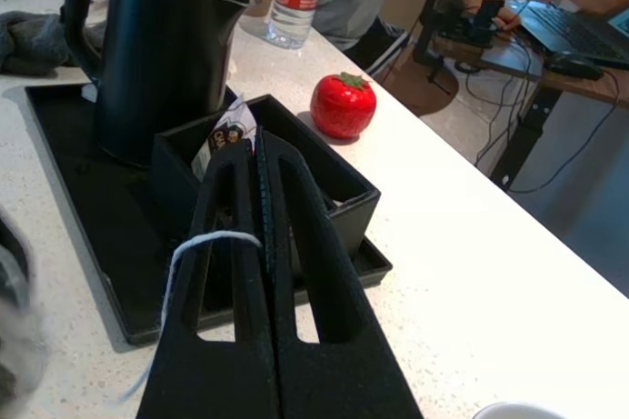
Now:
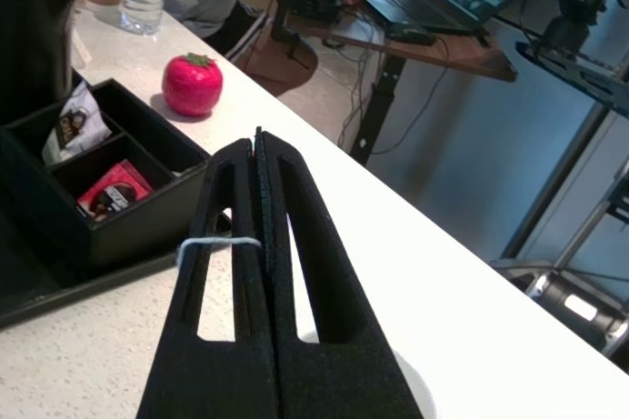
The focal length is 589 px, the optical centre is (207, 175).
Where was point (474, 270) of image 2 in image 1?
out of view
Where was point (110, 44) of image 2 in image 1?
[255, 56]
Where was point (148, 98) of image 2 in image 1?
[293, 115]
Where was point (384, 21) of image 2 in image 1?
[542, 49]
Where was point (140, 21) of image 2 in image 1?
[287, 34]
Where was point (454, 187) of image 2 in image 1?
[602, 237]
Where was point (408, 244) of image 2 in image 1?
[583, 308]
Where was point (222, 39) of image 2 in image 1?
[357, 56]
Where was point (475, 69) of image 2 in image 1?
out of view
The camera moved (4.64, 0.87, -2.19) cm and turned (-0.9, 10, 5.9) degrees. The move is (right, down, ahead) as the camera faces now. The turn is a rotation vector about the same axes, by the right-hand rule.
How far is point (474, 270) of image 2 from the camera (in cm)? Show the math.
In image 1: out of view, so can't triangulate
Depth ≈ 57.8 cm
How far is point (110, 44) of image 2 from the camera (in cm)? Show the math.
In image 1: (255, 56)
Lens distortion: small
Without the rotation = (255, 56) rotated by (0.9, -10, -5.9) degrees = (139, 47)
Parallax in x = 139 − 110 = 29 px
Pixels from centre = 139 − 207 = -68 px
Depth = (focal length × move right − pixels from centre × move ahead) ÷ parallax = (589 × 4.64 − (-68) × (-2.19)) ÷ 29 = (2732.96 − 148.92) ÷ 29 = 2584.04 ÷ 29 = 89.1 cm
